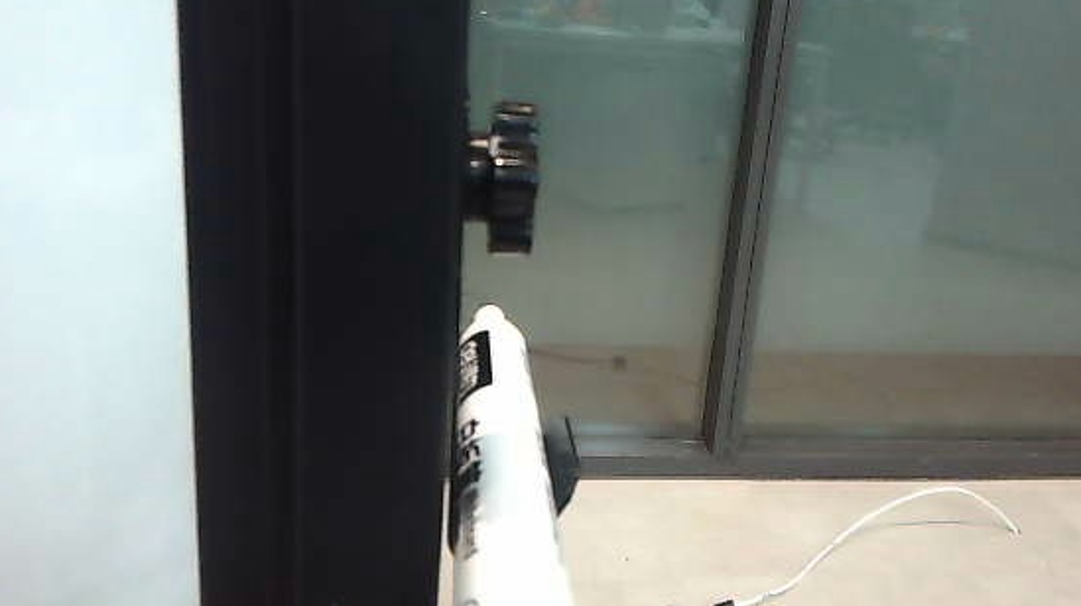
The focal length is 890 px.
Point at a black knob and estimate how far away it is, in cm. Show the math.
Position in the image: (507, 174)
Edges: (502, 103), (502, 252)
Apparent span = 252 - 103 = 149 px
Actual span ≈ 2.1 cm
Distance from the camera = focal length · actual span / apparent span = 890 · 2.1 / 149 = 12.5 cm
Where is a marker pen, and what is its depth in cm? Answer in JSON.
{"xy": [507, 544], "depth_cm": 11.7}
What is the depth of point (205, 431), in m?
0.129
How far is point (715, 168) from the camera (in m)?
1.605
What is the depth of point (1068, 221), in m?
1.720
